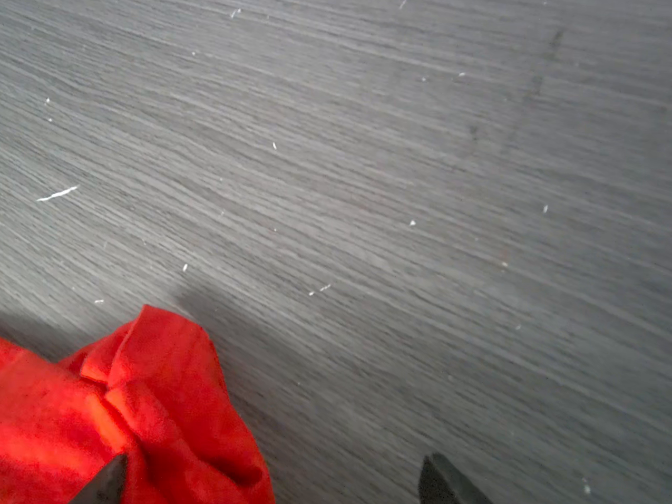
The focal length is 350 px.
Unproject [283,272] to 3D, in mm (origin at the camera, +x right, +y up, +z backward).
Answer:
(-22, -8, -138)

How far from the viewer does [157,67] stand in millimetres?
173

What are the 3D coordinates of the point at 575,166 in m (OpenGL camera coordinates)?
(0.083, 0.028, -0.142)

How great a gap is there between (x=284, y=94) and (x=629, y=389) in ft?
0.522

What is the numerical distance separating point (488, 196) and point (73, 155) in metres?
0.191

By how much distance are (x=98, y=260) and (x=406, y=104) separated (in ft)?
0.488

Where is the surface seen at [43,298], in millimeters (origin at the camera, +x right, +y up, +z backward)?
(-135, -20, -143)

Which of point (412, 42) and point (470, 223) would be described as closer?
point (470, 223)

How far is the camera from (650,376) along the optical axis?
0.122 meters

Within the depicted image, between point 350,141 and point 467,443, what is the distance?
112mm

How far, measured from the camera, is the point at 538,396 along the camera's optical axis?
0.399 feet

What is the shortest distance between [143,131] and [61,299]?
0.083 metres

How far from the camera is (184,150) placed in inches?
6.22

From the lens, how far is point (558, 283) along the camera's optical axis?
0.131m

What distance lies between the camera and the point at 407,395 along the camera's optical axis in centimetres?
12.4

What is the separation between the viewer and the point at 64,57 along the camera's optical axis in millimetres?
182

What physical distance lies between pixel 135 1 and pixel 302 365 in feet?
0.674

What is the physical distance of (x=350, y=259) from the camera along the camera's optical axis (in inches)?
5.44

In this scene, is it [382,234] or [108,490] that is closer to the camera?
[108,490]

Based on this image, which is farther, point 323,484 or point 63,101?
point 63,101

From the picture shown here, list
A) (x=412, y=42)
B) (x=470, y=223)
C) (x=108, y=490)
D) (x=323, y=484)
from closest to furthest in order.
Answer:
1. (x=108, y=490)
2. (x=323, y=484)
3. (x=470, y=223)
4. (x=412, y=42)

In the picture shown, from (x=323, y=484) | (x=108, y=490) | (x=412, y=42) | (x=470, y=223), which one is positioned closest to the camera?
(x=108, y=490)

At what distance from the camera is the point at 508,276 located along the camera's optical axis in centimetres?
13.3
